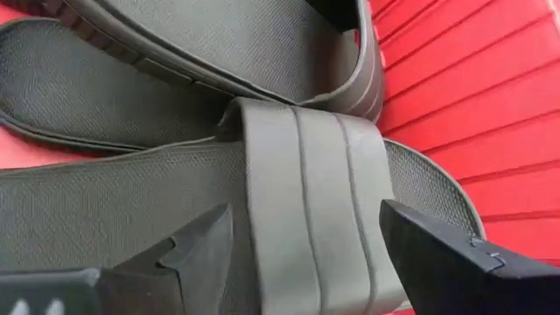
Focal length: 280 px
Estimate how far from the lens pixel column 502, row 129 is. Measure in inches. That's 8.3 inches.
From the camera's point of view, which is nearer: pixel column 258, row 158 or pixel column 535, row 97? Pixel column 258, row 158 is closer to the camera.
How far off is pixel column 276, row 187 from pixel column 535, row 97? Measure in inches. roughly 8.0 inches
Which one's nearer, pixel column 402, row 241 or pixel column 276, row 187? Should be pixel column 402, row 241.
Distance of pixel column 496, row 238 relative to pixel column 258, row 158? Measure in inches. Roughly 8.2 inches in a straight line.
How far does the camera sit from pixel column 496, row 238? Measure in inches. Depth: 8.4 inches.
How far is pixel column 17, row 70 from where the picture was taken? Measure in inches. The depth is 6.3 inches.
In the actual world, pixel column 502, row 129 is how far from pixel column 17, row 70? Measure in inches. They're about 12.7 inches apart.
